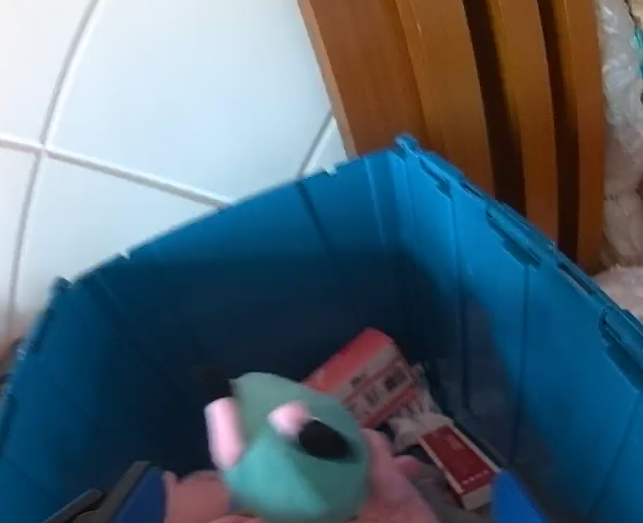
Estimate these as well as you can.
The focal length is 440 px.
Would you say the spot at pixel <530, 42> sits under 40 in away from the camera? yes
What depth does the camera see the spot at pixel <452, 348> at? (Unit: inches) 15.2 in
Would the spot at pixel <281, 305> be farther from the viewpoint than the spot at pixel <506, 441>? yes
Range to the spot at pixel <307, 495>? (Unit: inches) 7.5 in
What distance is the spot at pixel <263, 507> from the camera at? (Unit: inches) 7.7 in
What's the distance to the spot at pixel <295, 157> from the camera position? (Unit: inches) 26.4 in
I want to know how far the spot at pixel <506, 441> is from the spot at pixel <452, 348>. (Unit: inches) 4.3 in
